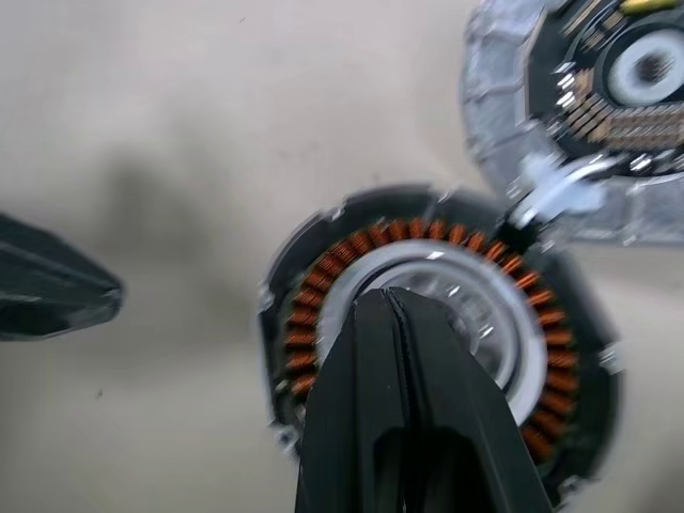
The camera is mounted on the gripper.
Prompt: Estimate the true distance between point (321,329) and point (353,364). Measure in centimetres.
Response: Best guess: 4.3 centimetres.

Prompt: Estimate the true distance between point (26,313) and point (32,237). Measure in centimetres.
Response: Best guess: 1.9 centimetres.

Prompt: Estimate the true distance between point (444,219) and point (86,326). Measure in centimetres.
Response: Best guess: 10.0 centimetres.

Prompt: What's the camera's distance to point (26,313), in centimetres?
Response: Around 8.6 centimetres.

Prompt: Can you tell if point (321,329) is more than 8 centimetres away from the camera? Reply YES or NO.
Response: YES

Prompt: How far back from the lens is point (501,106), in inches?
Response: 4.7 inches from the camera.

